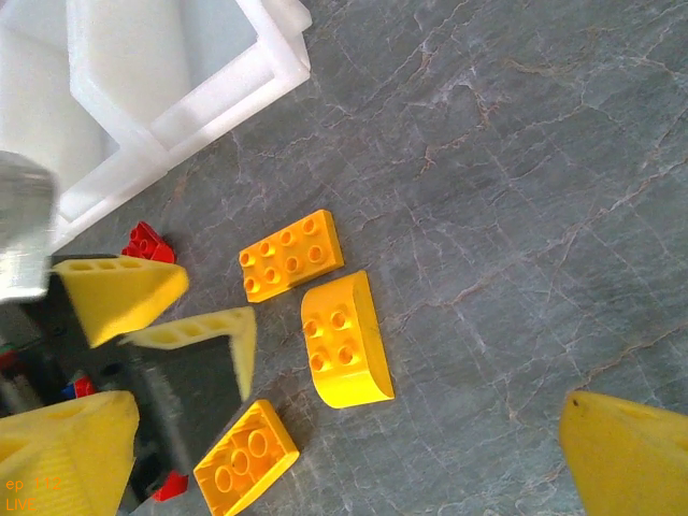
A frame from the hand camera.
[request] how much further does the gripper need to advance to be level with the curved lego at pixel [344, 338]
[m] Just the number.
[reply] 0.089
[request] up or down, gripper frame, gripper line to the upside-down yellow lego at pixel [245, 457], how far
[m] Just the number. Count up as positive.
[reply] -0.118
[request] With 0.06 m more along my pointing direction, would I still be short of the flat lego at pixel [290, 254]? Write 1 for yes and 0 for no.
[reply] 1
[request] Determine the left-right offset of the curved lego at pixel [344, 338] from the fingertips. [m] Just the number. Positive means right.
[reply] -0.002
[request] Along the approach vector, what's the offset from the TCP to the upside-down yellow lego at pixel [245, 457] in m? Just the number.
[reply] 0.081
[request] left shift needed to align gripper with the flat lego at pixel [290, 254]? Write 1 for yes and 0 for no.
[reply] 1
